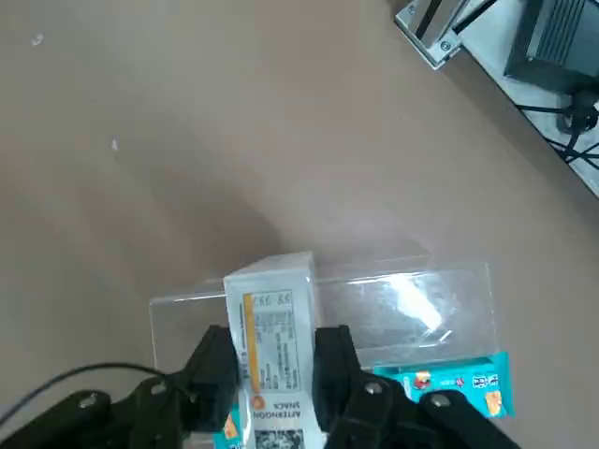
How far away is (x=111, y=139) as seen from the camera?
1.522 feet

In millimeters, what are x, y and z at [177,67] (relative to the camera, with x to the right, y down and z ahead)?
(-160, -206, 461)

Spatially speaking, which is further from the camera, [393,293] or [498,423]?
[498,423]

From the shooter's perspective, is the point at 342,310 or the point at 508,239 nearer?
the point at 342,310

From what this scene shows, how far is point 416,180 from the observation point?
0.448 metres

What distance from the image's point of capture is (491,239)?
0.444 m

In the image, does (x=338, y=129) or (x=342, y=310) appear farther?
(x=338, y=129)

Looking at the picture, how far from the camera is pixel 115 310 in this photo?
46.2 centimetres

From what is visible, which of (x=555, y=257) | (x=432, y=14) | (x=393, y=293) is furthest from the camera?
(x=555, y=257)

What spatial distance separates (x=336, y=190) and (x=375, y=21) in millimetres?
217

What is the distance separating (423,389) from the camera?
32.0 cm

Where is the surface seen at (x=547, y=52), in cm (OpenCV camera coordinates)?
(26.7, -19.1, 39.1)

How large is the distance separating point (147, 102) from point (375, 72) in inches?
11.52

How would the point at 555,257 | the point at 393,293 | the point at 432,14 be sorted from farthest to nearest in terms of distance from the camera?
1. the point at 555,257
2. the point at 432,14
3. the point at 393,293

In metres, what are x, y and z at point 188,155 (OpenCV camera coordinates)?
(-0.145, -0.092, 0.460)

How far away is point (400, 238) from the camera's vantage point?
17.65 inches

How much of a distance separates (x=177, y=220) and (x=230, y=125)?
138 mm

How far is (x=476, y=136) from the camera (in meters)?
0.445

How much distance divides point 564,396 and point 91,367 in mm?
593

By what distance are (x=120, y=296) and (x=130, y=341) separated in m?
0.059

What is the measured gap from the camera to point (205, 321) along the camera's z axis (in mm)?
313

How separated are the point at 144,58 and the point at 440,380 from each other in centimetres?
50.2

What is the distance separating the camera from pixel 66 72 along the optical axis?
46.7 centimetres
